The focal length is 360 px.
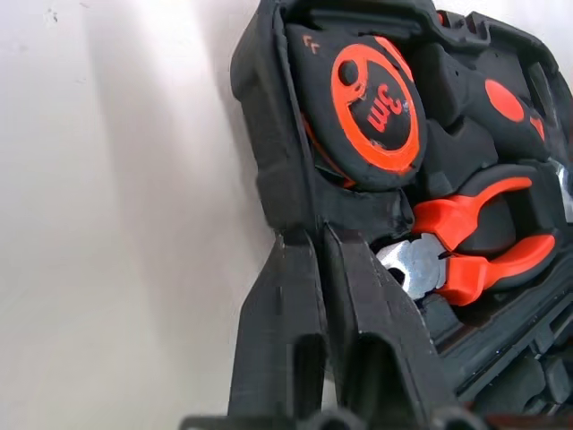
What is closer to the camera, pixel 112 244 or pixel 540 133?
pixel 112 244

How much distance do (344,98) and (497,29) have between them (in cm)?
12.6

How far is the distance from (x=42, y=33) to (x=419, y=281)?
132 millimetres

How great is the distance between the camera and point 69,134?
0.306 feet

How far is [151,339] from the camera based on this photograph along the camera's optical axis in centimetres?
9.3

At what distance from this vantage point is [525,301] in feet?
0.453

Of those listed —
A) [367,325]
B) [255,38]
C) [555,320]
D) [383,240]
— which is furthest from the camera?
[555,320]

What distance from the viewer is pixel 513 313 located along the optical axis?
5.26 inches

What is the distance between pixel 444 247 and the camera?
123 mm

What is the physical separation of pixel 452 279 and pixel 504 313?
3.1 cm

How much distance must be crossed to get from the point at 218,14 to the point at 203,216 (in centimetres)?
7.4

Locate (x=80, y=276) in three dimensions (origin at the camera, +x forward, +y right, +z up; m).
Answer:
(0.088, -0.051, -0.015)

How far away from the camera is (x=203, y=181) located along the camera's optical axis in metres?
0.109

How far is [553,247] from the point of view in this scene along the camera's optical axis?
148 mm

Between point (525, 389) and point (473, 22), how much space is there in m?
0.157

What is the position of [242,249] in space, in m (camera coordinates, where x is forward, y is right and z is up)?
(0.111, -0.013, -0.010)

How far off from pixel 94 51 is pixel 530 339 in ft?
0.597

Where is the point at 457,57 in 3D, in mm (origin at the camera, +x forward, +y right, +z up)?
(151, 75, 69)

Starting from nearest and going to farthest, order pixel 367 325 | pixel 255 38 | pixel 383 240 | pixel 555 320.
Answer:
pixel 367 325 → pixel 255 38 → pixel 383 240 → pixel 555 320

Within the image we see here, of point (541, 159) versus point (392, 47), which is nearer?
point (392, 47)

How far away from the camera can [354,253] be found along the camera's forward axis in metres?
0.077

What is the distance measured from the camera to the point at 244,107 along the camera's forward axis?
10.2cm

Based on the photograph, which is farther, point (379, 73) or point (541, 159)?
point (541, 159)
